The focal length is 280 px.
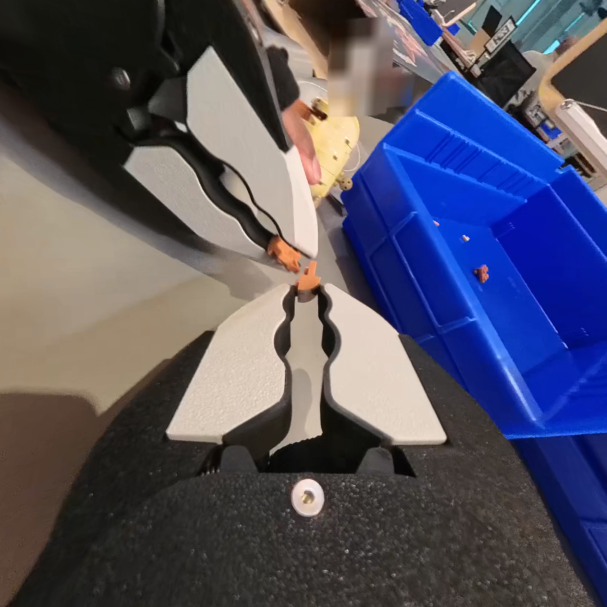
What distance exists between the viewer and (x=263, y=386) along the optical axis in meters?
0.08

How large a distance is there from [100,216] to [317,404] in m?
0.16

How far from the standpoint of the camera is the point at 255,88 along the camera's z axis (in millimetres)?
100

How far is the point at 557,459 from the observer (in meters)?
0.21

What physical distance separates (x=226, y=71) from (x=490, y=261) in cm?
34.9

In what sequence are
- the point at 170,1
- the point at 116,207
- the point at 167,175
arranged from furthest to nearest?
the point at 116,207 → the point at 167,175 → the point at 170,1

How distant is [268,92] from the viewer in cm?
10.1

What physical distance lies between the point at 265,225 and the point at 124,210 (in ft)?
0.28

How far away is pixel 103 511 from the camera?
0.167 ft

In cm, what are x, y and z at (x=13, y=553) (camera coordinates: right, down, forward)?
(-9.4, 8.2, 9.1)

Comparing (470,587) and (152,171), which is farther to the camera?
(152,171)

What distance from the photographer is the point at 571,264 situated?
323 millimetres

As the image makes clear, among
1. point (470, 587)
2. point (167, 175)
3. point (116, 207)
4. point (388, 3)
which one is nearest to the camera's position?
point (470, 587)

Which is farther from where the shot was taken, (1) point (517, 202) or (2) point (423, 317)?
(1) point (517, 202)

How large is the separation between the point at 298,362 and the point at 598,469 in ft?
0.74

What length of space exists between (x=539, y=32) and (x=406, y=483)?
7330 mm

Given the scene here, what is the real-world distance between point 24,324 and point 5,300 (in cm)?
1.3

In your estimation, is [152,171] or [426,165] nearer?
[152,171]

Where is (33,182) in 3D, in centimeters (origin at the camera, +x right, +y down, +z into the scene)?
(-14.1, -6.3, 14.7)

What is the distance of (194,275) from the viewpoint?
0.550 feet

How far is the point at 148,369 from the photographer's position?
13.4cm

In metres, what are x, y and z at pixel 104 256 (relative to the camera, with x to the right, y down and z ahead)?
(-0.104, -0.024, 0.148)

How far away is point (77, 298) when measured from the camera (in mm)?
133
